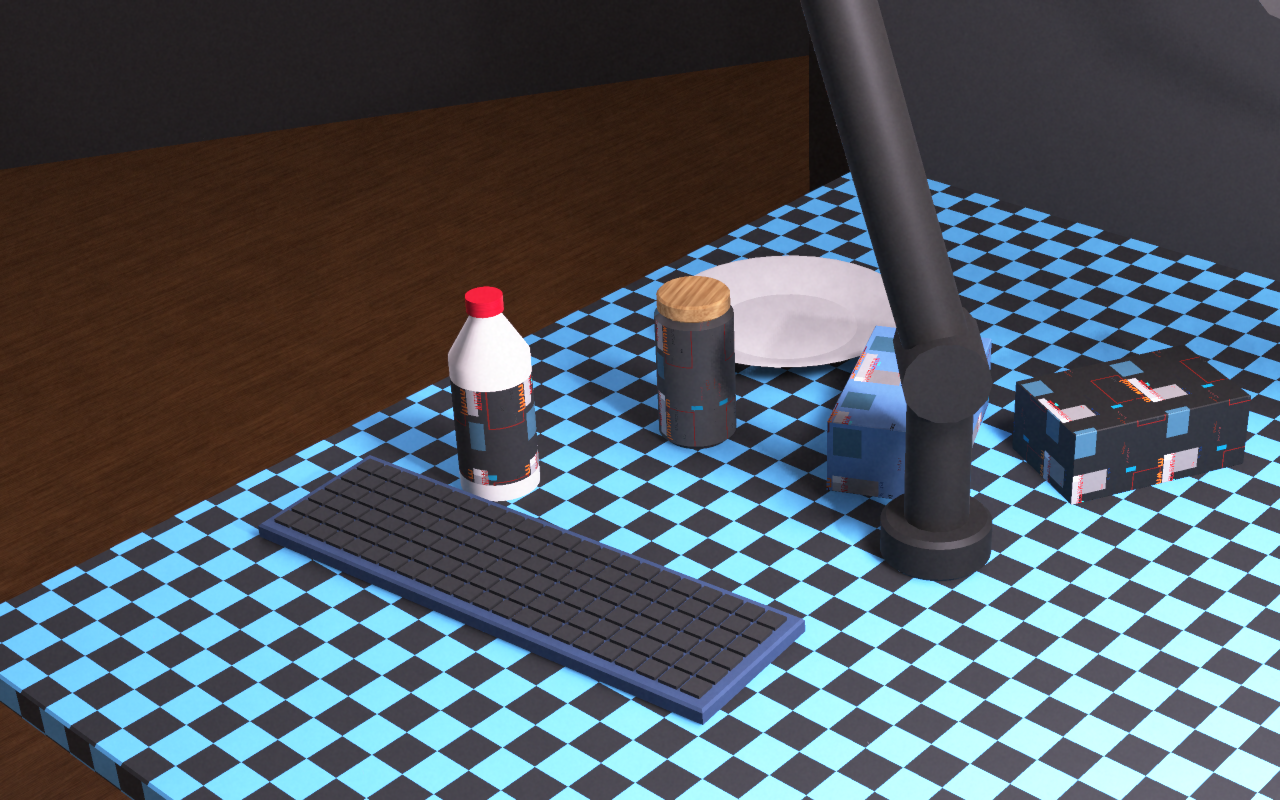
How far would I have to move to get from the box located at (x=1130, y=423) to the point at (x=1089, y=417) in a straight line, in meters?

Roughly 0.03 m.

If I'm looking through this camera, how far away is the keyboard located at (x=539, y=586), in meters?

That's 1.51 m.

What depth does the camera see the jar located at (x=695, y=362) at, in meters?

Maybe 1.66 m.

